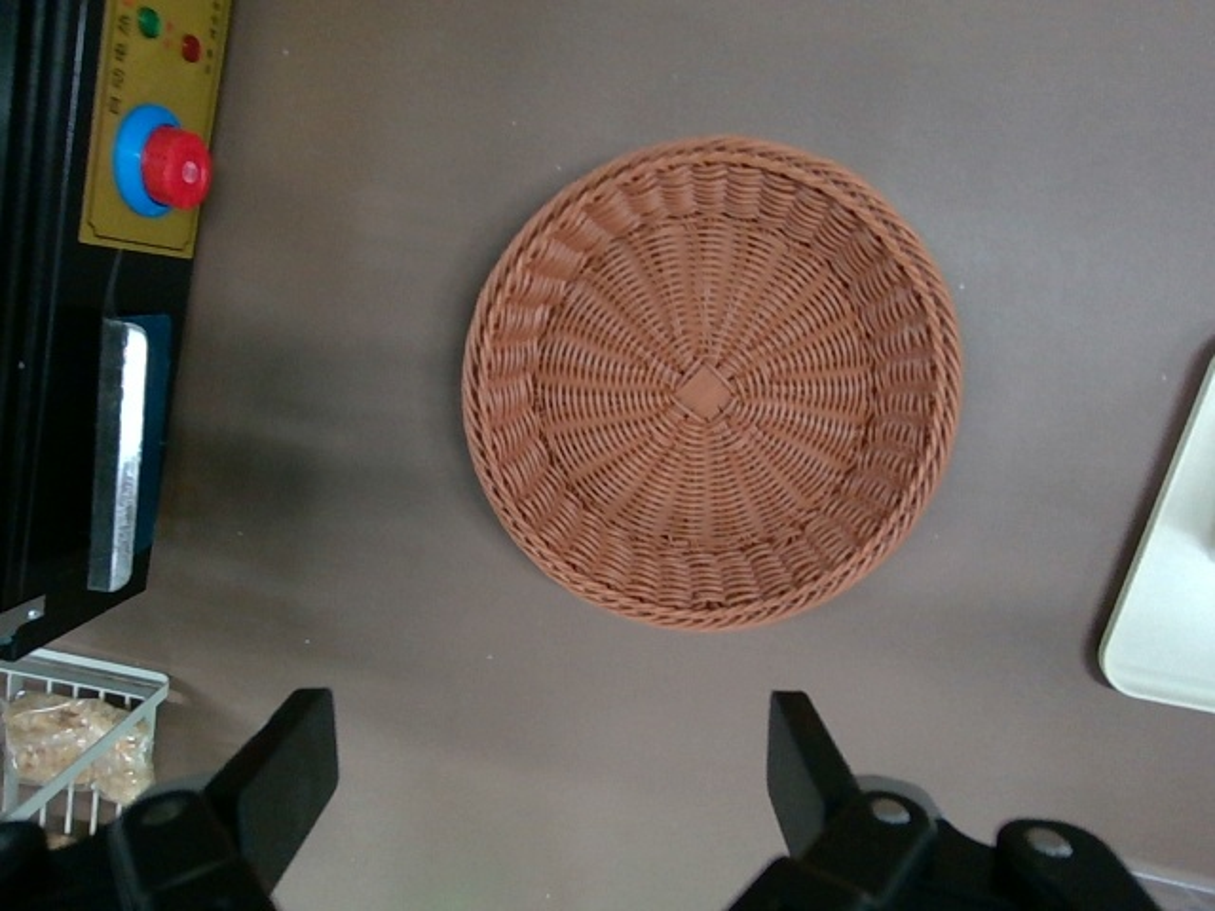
From where the picture was taken, the basket at <714, 359> is about 47.3 cm away.
The true width of the basket at <714, 359> is 29.3 cm.
